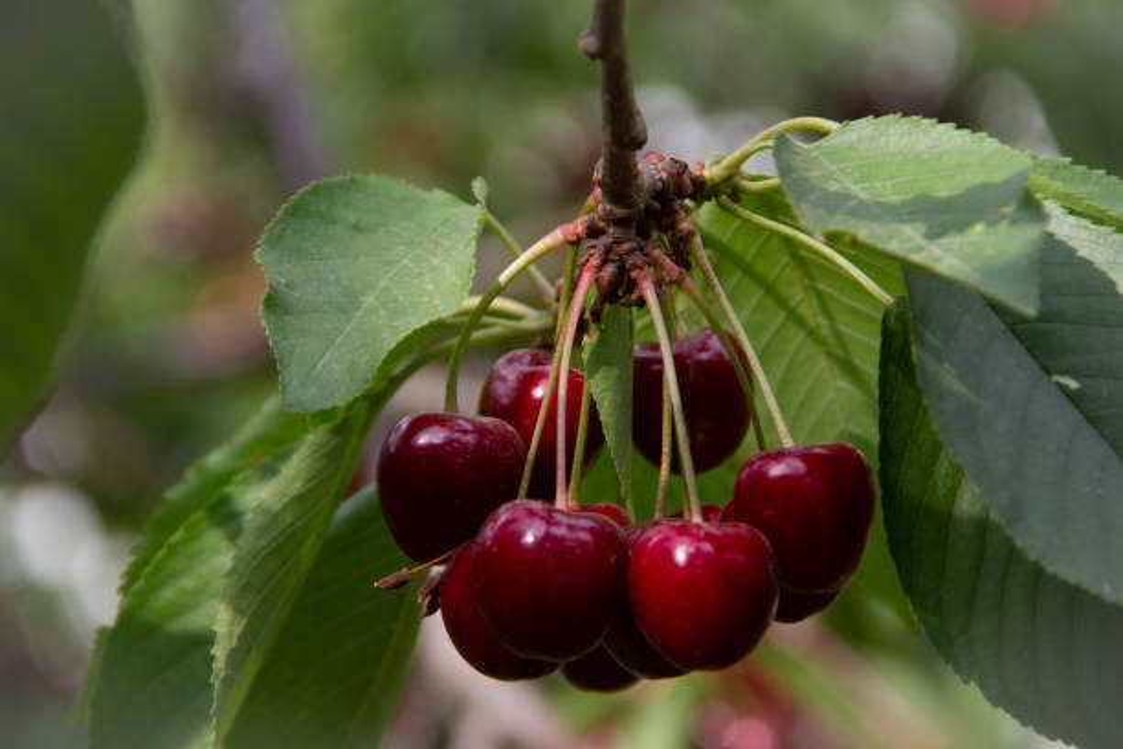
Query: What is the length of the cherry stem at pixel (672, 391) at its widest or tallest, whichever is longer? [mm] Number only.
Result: 41
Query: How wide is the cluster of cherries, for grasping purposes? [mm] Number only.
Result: 73
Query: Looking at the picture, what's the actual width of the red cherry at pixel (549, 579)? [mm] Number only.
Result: 24
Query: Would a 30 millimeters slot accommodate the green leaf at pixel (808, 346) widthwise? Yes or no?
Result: no
